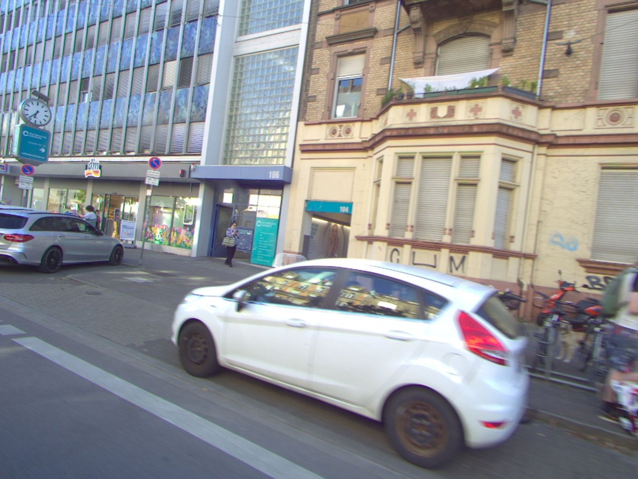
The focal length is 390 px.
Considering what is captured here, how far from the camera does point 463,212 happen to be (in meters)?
10.4

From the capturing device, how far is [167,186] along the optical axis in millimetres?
19551

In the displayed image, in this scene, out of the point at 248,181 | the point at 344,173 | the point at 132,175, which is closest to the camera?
the point at 344,173

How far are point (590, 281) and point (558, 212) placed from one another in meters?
1.81

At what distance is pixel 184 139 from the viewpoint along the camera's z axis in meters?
18.2

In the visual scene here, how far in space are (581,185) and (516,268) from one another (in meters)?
2.54

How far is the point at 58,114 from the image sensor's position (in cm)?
2458

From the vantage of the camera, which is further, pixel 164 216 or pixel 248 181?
pixel 164 216

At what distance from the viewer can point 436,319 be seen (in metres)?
3.10

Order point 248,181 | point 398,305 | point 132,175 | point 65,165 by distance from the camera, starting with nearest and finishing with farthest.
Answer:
point 398,305 < point 248,181 < point 132,175 < point 65,165

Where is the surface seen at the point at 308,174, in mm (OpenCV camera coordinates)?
(-371, -2258, 14296)

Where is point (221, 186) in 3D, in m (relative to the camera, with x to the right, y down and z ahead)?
(-4.30, -2.25, 17.59)

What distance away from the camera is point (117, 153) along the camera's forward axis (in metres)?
21.2

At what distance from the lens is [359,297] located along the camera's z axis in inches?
146

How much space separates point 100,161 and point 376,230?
56.3 feet

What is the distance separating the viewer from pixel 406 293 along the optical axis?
10.9 ft

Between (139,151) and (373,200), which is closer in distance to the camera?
(373,200)

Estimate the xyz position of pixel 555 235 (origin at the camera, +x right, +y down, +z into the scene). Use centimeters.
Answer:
(610, -9, 1004)

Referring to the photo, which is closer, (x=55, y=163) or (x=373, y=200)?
(x=373, y=200)

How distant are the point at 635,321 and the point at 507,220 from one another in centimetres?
665

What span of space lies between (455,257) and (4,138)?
107 feet

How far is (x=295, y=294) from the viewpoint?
454cm

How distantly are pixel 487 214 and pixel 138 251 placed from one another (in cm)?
1564
